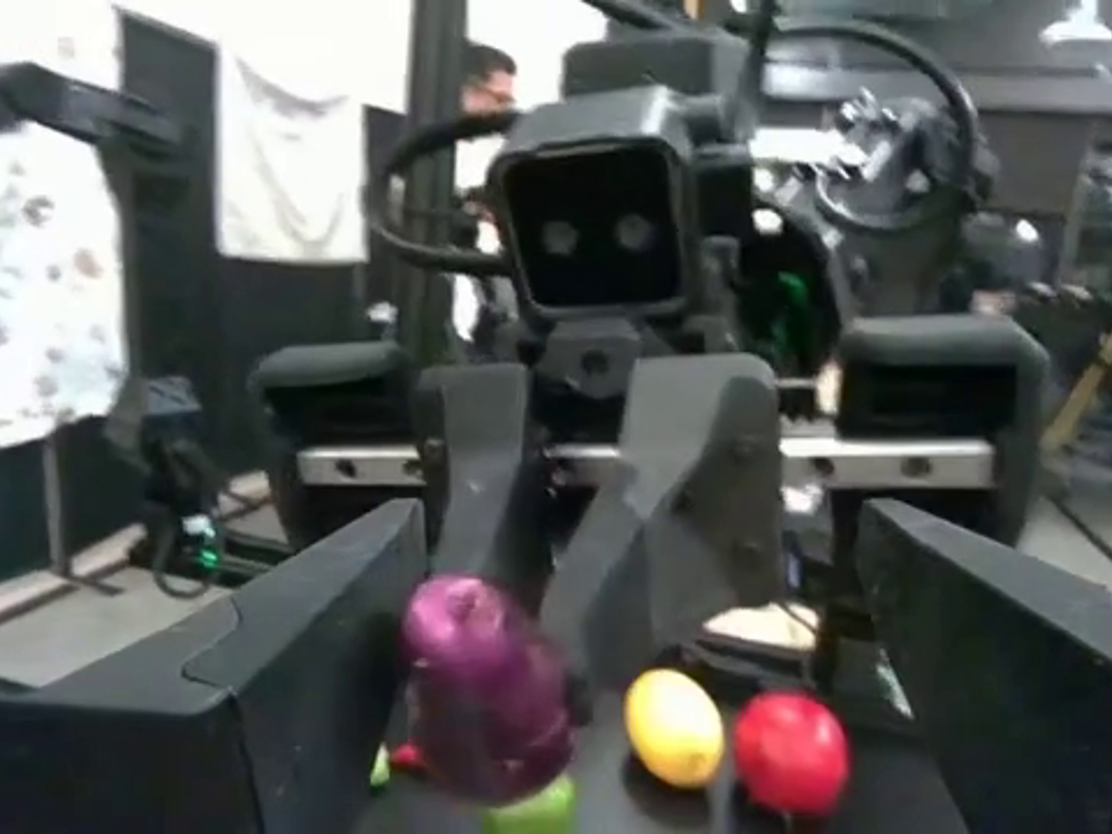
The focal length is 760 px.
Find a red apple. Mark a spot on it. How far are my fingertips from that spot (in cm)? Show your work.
Where the fingertips would meet: pixel (662, 541), depth ≈ 10.9 cm
Red apple: pixel (791, 751), depth ≈ 44.6 cm
Forward = object depth - fingertip depth = 44.6 - 10.9 = 33.7 cm
Right of the fingertips ≈ 10.9 cm
Down from the fingertips ≈ 18.3 cm
Straight-line distance = sqrt(forward^2 + right^2 + down^2) = sqrt(33.7^2 + 10.9^2 + 18.3^2) = 39.9 cm
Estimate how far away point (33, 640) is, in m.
2.029
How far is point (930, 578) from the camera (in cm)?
8.9
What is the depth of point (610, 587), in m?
0.120
